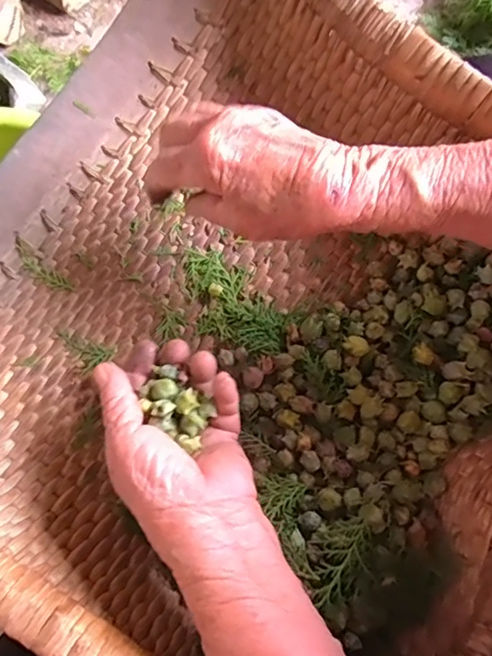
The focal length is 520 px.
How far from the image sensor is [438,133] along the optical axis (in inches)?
13.61

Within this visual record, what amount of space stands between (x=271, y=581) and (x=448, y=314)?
226mm

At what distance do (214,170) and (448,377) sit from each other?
0.209 m

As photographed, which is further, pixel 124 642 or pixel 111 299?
pixel 111 299

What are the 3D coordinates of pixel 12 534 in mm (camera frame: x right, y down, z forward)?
(-139, 123, 308)

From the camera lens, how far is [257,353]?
1.252ft

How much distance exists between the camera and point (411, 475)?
0.336 metres

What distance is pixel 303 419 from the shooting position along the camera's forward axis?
0.364m

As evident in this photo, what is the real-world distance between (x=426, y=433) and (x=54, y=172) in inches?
12.71

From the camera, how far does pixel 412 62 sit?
1.055 ft

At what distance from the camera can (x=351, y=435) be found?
347 millimetres

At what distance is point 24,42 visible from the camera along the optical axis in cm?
86.5

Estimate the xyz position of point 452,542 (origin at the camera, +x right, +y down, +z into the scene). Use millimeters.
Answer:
(126, 131, 316)

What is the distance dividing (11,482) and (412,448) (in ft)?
0.869

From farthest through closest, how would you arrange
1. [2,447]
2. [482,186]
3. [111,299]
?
[111,299] > [2,447] > [482,186]

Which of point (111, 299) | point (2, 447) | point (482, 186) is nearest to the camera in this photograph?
point (482, 186)

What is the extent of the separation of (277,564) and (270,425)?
12.0 centimetres

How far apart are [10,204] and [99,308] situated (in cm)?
9.9

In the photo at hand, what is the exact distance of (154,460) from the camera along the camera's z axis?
0.272m

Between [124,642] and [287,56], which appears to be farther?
[287,56]

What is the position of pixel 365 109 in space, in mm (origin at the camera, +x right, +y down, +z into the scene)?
(86, -157, 373)

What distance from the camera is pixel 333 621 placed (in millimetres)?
307

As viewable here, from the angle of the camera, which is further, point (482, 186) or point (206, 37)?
point (206, 37)
